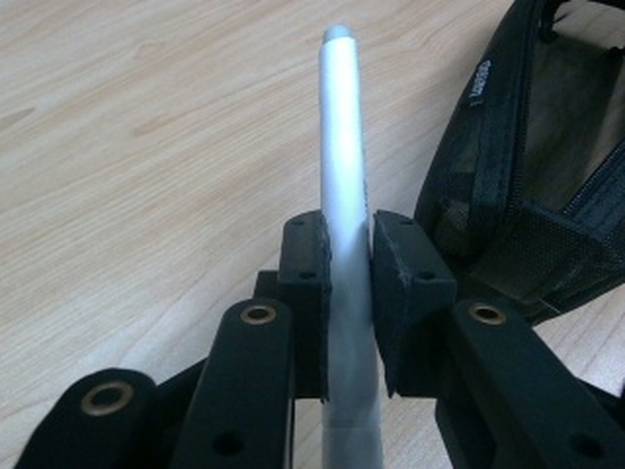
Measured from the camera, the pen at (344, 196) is 109 mm away.
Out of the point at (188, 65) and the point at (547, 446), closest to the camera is the point at (547, 446).
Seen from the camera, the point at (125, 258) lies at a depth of 186 mm.
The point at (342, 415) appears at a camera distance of 92 mm.
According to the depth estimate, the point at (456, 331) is 72 mm from the camera.
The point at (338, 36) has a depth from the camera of 132 mm.
